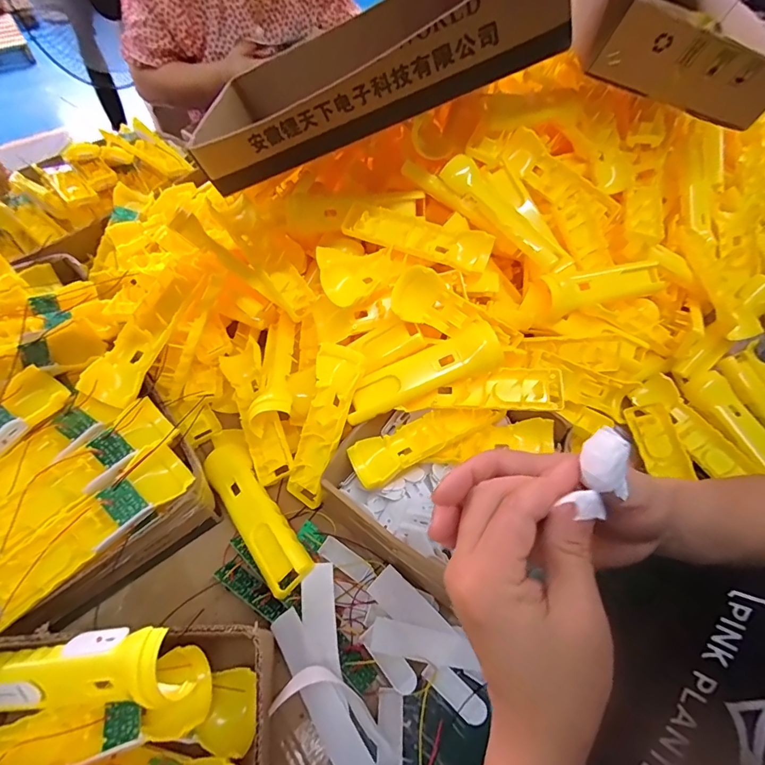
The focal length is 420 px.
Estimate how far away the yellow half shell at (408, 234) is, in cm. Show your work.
Edge pixels: (344, 219), (490, 256)
True span: about 16.8 cm
Span in pixels = sqrt((490 - 344)^2 + (256 - 219)^2) = 151 px
Distance = focal length * true span / span in pixels = 420 * 16.8 / 151 = 46.7 cm
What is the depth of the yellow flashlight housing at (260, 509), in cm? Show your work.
Edge pixels: (212, 437), (296, 586)
True span: about 16.9 cm
Span in pixels = sqrt((296 - 212)^2 + (586 - 437)^2) = 171 px
Distance = focal length * true span / span in pixels = 420 * 16.9 / 171 = 41.5 cm
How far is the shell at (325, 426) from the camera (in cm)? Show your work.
Edge pixels: (346, 346), (296, 498)
True span: about 16.4 cm
Span in pixels = sqrt((346 - 296)^2 + (498 - 346)^2) = 160 px
Distance = focal length * true span / span in pixels = 420 * 16.4 / 160 = 43.0 cm
